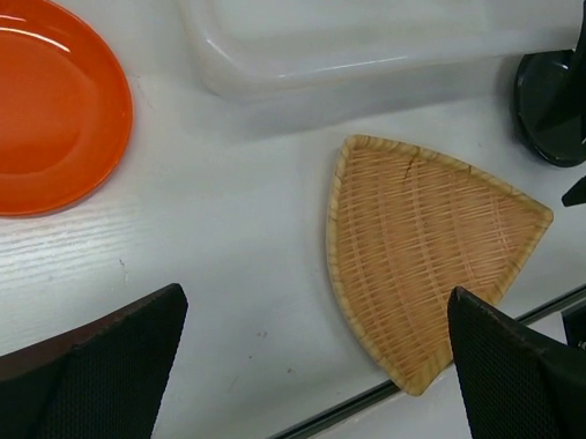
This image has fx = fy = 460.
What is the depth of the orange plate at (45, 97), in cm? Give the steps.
Actual span ≈ 14.4 cm
Opposite edges: (47, 0), (47, 210)
Span in the image = 210 − 0 = 210 px
Distance from the camera = focal length × actual span ÷ span in the image = 460 × 14.4 ÷ 210 = 31.5 cm
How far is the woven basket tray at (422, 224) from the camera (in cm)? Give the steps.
Actual span ≈ 18.8 cm
Opposite edges: (354, 331), (460, 162)
Span in the image = √((460 − 354)² + (331 − 162)²) = 199 px
Distance from the camera = focal length × actual span ÷ span in the image = 460 × 18.8 ÷ 199 = 43.5 cm
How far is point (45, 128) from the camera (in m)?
0.310
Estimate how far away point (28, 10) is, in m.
0.304
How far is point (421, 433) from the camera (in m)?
0.433
